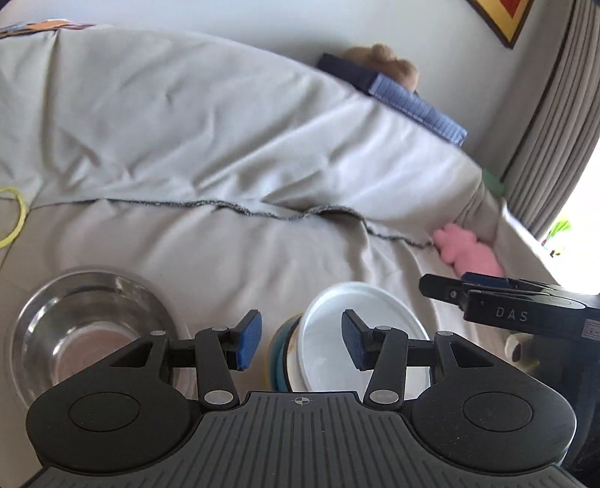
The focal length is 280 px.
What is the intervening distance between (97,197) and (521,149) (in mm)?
1257

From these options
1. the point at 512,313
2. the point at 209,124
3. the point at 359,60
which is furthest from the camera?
the point at 359,60

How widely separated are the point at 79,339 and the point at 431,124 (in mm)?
728

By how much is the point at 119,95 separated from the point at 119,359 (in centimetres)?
43.3

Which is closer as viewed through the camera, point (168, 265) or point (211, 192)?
point (168, 265)

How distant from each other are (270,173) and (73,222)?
1.147ft

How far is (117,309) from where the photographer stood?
215 mm

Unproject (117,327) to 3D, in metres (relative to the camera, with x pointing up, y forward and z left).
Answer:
(-0.078, 0.221, 0.178)

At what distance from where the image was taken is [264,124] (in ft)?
1.46

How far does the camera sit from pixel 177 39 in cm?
31.0

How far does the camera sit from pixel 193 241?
0.39 metres

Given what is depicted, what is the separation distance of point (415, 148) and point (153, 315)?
62.4 centimetres

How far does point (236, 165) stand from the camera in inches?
18.38

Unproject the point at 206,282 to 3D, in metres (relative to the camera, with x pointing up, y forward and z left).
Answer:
(-0.046, 0.343, 0.121)

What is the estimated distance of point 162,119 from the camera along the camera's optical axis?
1.228 feet

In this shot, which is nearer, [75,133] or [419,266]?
[75,133]

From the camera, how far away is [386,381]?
0.212 ft

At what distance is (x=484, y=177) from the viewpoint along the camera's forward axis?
2.513ft

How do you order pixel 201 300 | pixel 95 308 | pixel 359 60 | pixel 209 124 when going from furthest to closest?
pixel 359 60
pixel 209 124
pixel 201 300
pixel 95 308

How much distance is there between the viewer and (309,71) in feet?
1.41

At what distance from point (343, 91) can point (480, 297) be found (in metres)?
0.45

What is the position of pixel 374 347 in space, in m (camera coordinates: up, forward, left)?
(-0.039, 0.102, -0.028)

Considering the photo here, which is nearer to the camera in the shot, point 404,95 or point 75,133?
point 75,133
